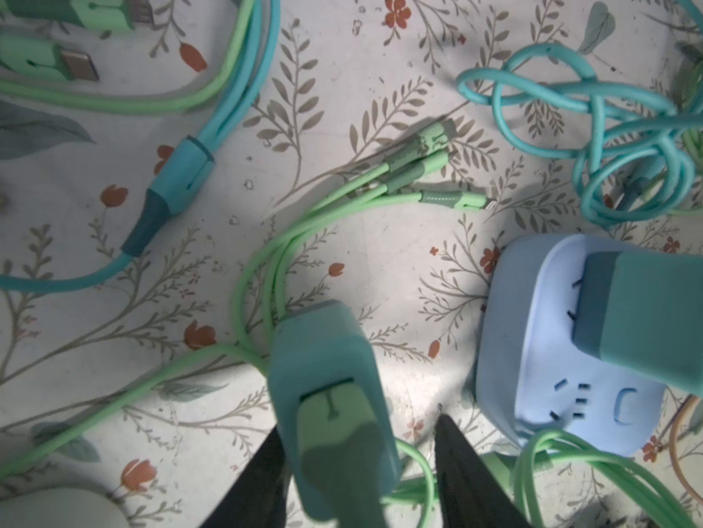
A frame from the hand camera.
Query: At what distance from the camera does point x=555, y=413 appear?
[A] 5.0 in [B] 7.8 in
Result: [A]
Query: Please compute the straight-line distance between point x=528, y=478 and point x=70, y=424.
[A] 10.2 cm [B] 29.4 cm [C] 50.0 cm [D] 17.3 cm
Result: [D]
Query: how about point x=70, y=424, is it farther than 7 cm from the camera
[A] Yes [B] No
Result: [A]
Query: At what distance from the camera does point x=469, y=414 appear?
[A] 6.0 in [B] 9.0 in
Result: [A]
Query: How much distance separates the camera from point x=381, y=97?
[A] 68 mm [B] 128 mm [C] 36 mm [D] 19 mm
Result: [B]
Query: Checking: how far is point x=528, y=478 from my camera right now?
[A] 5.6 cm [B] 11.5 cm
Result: [B]
